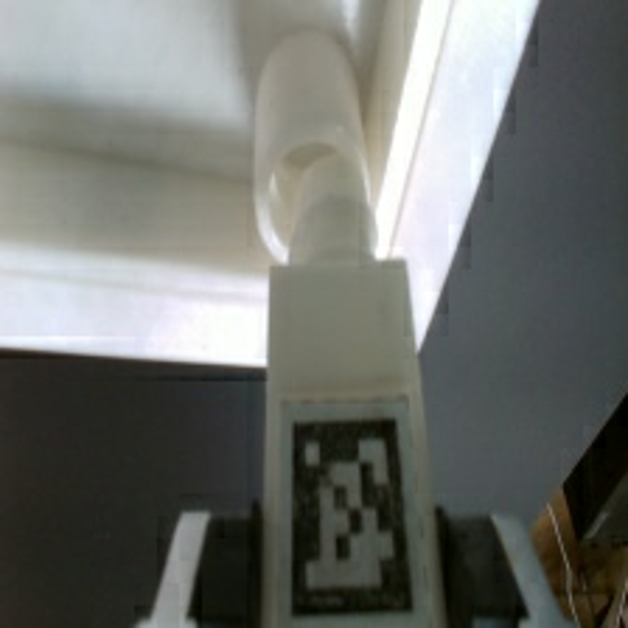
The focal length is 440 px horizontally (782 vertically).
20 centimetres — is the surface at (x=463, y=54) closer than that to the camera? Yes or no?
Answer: yes
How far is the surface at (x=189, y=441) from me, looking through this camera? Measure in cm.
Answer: The surface at (x=189, y=441) sits about 22.9 centimetres away.
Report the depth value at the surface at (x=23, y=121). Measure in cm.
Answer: 13.7 centimetres, roughly.
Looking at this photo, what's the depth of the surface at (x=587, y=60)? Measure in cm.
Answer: About 14.8 centimetres from the camera.
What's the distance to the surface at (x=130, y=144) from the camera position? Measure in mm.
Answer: Its depth is about 143 millimetres.
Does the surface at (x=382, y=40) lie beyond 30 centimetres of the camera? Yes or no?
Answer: no
